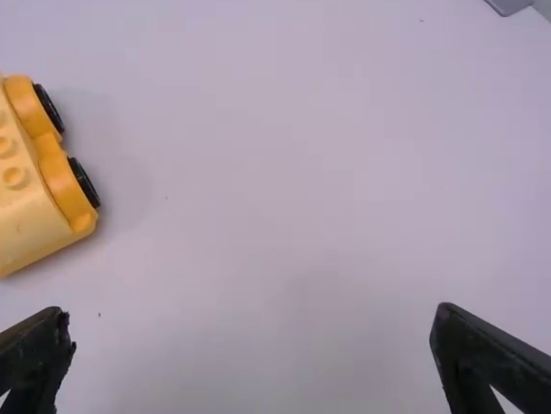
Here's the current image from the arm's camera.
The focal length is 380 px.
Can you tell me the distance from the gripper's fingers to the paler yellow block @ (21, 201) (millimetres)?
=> about 109 mm
